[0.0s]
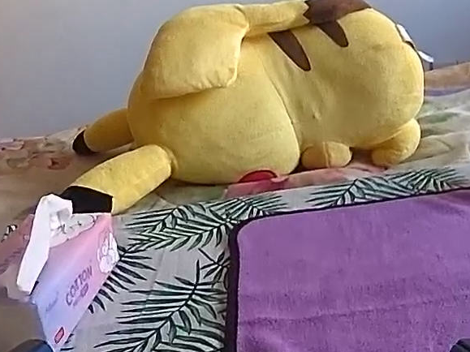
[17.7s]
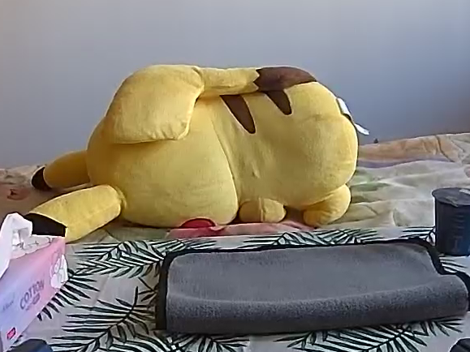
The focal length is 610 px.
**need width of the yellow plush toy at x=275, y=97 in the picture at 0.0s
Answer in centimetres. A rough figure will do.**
approx. 21 centimeters

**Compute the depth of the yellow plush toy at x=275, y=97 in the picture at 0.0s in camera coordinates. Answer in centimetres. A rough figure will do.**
approx. 72 centimeters

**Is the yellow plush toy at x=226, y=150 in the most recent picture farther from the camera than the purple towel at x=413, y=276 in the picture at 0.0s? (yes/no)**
yes

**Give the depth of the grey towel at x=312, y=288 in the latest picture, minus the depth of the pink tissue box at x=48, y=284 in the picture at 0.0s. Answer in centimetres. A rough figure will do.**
14 centimeters

